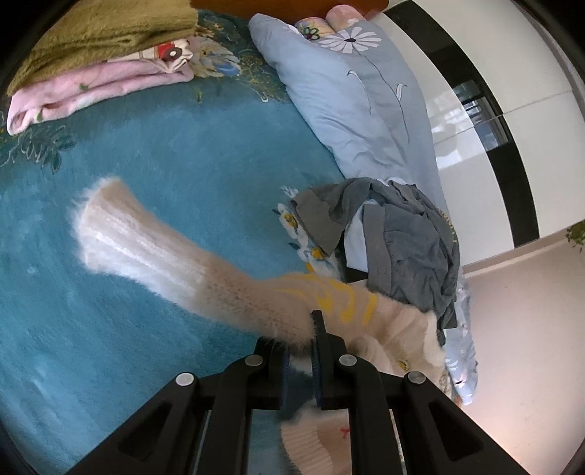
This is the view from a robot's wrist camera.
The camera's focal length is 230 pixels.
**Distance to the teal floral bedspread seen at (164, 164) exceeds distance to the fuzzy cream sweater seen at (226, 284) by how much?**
13.0 centimetres

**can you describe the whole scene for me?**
a fuzzy cream piece of fabric is stretched out on a teal bedspread with a floral pattern, with the dark gripper jaws right over it. a crumpled grey garment and light blue bedding with daisies are off to the right, and folded olive and pink fabrics sit in the upper left. a white panelled surface with a dark band runs along the right side.

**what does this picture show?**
a robot gripper over a fuzzy cream cloth item on a teal floral bedspread, with other clothes and bedding around it.

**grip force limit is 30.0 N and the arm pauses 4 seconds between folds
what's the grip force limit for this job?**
the grip force limit is 30.0 N.

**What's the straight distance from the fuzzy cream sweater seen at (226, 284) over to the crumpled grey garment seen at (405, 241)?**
36.0 centimetres

